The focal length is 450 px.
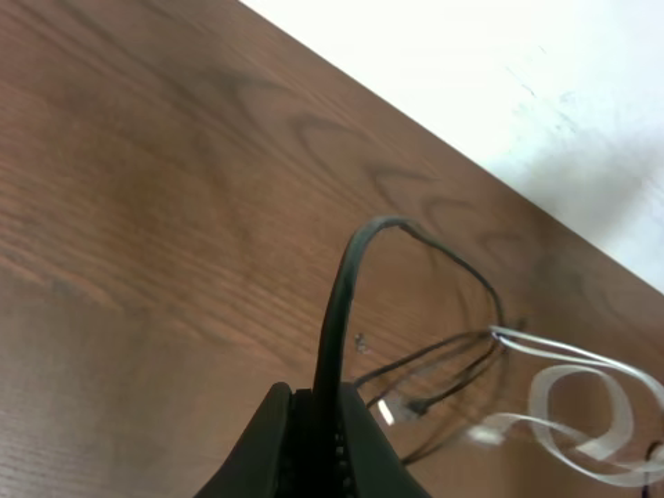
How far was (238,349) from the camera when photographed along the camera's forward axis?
0.43 m

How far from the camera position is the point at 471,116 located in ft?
1.88

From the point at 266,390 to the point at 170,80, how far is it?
0.32 m

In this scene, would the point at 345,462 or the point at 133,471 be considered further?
the point at 133,471

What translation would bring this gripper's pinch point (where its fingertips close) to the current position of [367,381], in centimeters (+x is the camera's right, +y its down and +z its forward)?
(4.3, 11.2, 40.3)

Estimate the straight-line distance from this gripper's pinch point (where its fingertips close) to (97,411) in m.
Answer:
0.33

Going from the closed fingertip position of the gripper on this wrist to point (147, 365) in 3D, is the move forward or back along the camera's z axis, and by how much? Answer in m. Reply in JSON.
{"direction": "forward", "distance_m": 0.285}

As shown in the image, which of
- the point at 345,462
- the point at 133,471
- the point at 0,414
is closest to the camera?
the point at 345,462

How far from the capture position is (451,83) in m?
0.53

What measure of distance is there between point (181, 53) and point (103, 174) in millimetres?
151

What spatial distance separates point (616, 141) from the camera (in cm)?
55.4

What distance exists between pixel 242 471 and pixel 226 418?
38.2cm

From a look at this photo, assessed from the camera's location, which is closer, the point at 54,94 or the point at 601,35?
the point at 54,94

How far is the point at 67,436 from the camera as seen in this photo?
1.118ft

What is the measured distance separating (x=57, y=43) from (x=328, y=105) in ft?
0.92

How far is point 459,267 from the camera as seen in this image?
0.60m

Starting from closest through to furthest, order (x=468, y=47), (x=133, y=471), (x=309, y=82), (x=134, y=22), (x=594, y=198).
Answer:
(x=133, y=471), (x=134, y=22), (x=468, y=47), (x=309, y=82), (x=594, y=198)

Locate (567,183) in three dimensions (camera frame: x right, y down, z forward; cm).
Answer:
(33.5, -9.3, 65.1)

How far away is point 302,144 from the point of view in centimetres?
50.2

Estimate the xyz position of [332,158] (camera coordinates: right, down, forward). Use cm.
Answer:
(0.0, -10.5, 52.1)

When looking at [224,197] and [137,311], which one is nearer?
[137,311]

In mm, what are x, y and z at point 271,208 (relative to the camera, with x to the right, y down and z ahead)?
(-63, -43, 469)

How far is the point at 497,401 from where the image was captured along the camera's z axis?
604mm

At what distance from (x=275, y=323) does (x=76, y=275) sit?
186 mm

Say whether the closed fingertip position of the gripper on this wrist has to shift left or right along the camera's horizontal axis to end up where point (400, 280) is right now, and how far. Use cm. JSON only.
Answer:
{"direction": "right", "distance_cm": 8.7}

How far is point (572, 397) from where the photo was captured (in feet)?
2.27

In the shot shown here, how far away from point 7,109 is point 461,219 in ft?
1.71
